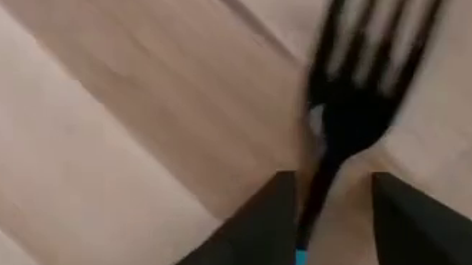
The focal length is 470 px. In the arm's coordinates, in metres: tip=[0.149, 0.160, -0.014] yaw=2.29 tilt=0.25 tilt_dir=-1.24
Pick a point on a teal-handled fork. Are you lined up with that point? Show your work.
Teal-handled fork: pixel (355, 118)
Spot straight below the gripper: (341, 187)
Offset right in the picture ≈ 0.003 m
Offset up in the picture ≈ 0.017 m
Picture right, in the arm's axes = (cos(yaw), sin(yaw)) = (cos(2.29), sin(2.29)) = (-0.659, 0.752)
Picture up, in the arm's axes = (-sin(yaw), cos(yaw)) = (-0.752, -0.659)
Move = offset right × picture right + offset up × picture up = 0.003 × (-0.659, 0.752) + 0.017 × (-0.752, -0.659) = (-0.015, -0.009) m
Target = tip + move = (0.149, 0.160) + (-0.015, -0.009) = (0.134, 0.151) m
Distance to move = √((-0.015)² + (-0.009)²) = 0.017 m
Lined up (within 0.02 m)? 0.017 < 0.02, so yes
